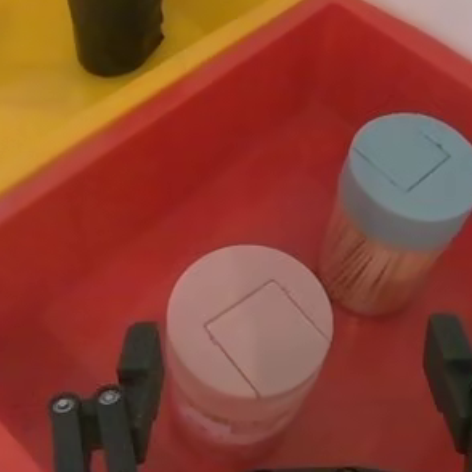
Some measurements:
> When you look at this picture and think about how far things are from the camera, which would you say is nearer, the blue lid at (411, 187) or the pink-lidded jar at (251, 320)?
the pink-lidded jar
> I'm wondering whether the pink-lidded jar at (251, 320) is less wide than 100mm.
yes
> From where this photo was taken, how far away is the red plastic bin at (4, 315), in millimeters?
around 244mm
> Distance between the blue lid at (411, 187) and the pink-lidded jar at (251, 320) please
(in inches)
around 3.0in
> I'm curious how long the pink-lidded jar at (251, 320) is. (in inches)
around 2.7in
